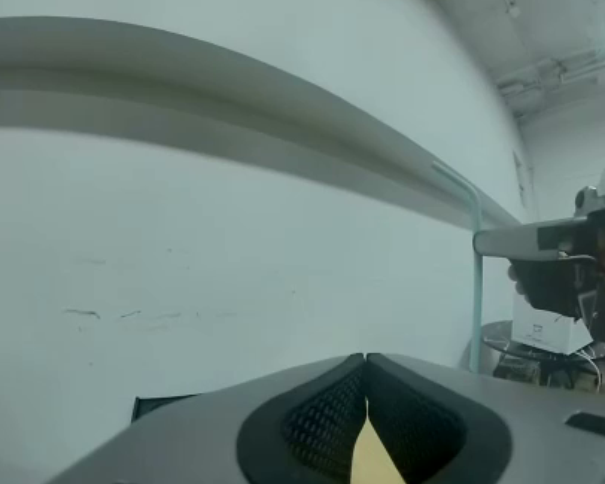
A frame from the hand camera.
the spot at pixel (339, 332) distance from lens	60.8cm
the spot at pixel (477, 130) distance from lens	99.8cm
the spot at pixel (444, 432) distance from lens	4.9cm
the spot at pixel (392, 256) distance from lens	75.0cm
the spot at pixel (195, 179) distance from lens	48.0cm
the spot at pixel (182, 280) distance from lens	44.8cm
range to the spot at pixel (455, 277)	97.9cm
true distance the spot at pixel (444, 432) to the spot at pixel (477, 130)	154.7cm
